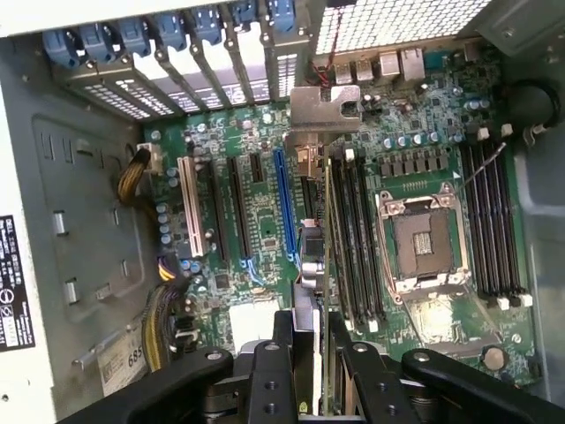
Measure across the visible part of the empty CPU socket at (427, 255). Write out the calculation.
Physical span: about 8.4 cm
Edges: (419, 197), (433, 292)
Span in the image = sqrt((433 - 419)^2 + (292 - 197)^2) = 96 px
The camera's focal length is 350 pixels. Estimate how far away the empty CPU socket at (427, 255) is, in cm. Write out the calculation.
Distance = focal length * physical span / span in the image = 350 * 8.4 / 96 = 30.6 cm
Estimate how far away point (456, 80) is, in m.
0.304
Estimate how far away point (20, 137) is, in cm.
17.0
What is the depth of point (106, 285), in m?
0.227
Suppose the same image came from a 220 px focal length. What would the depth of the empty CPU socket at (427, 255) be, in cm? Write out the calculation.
Distance = focal length * physical span / span in the image = 220 * 8.4 / 96 = 19.2 cm
